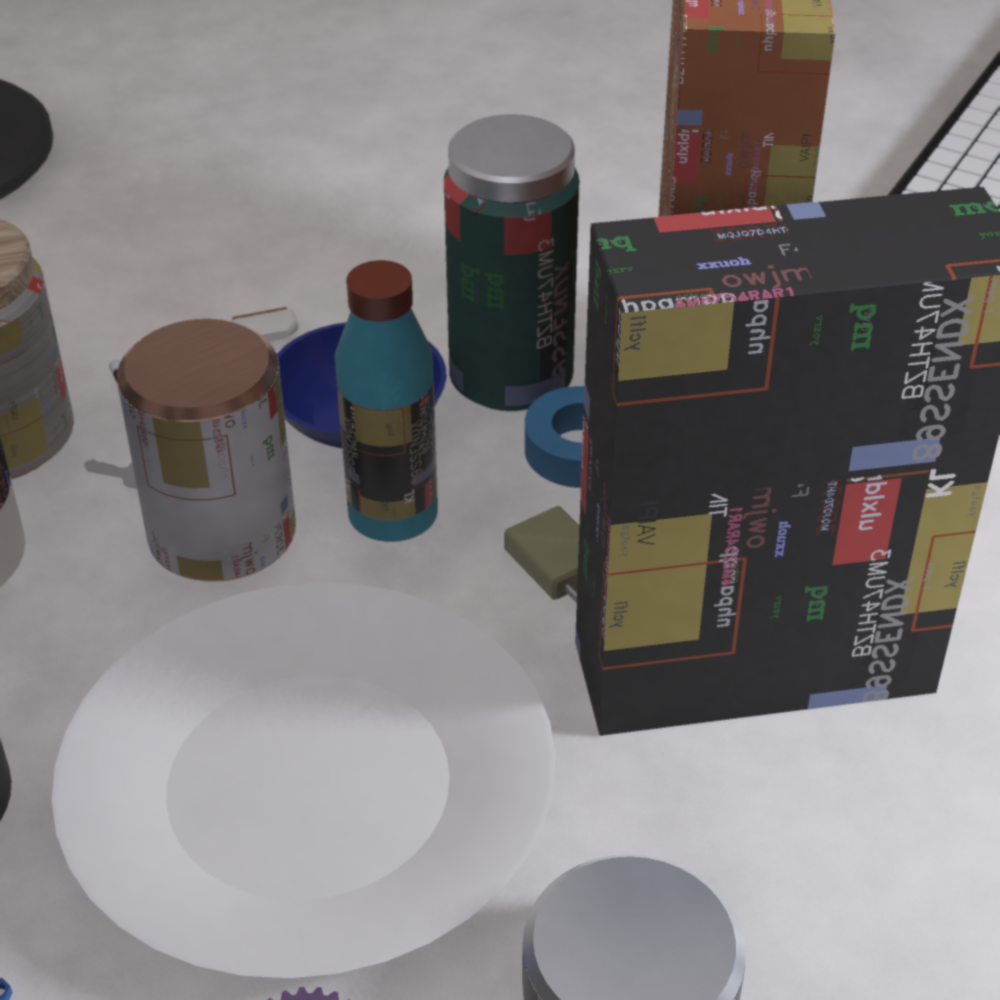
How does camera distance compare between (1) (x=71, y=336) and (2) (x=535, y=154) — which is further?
(1) (x=71, y=336)

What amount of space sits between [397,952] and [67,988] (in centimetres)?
13.2

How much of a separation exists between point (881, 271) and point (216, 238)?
21.21 inches

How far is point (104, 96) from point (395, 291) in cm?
50.0

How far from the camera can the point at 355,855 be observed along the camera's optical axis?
29.28 inches

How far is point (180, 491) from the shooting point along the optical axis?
82.4 centimetres

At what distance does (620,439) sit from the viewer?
67.7 cm

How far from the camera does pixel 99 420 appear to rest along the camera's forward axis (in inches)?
37.75

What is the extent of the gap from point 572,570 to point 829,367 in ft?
0.72

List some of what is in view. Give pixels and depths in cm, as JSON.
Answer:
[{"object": "jar", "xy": [511, 259], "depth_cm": 88.9}, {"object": "bottle", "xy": [386, 407], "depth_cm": 83.0}]

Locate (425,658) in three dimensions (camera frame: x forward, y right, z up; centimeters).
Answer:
(81.5, -3.4, -7.3)

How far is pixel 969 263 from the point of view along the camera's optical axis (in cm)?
65.7

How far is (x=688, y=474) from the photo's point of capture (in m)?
0.69

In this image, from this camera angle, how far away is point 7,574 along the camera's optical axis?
2.847 feet

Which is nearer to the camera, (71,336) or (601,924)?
(601,924)

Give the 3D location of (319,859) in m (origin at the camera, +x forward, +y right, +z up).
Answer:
(0.742, -0.075, -0.150)

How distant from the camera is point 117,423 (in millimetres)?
957

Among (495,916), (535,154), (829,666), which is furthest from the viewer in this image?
(535,154)
